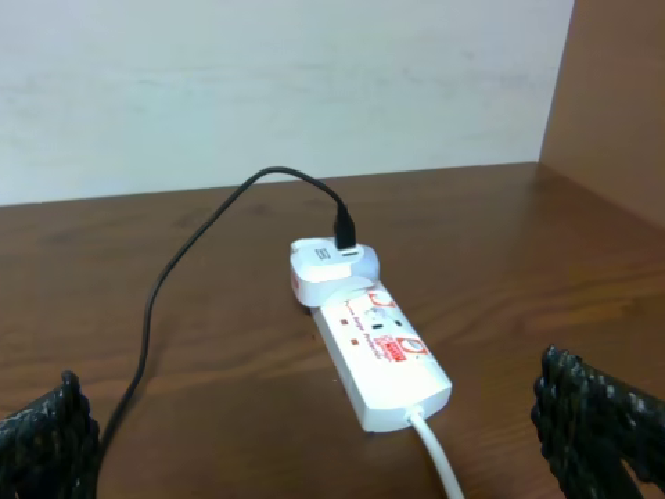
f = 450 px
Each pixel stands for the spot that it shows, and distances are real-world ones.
<question>Next, the distance between the point at (365, 222) and the point at (664, 82).</question>
<answer>37.2 cm.</answer>
<question>Depth reading at the point at (495, 458)?</question>
<answer>28.1 cm.</answer>
<question>Say how far the point at (495, 458) is from the point at (83, 137).</question>
<answer>54.1 cm.</answer>
<question>What's the depth of the point at (342, 233) in this frame?</question>
<answer>36.2 cm.</answer>
<question>At what distance from the camera does the point at (664, 82) appear?</question>
<answer>53.3 cm.</answer>
<question>Now find how far the point at (420, 218) is from the point at (208, 347).</question>
<answer>31.6 cm.</answer>
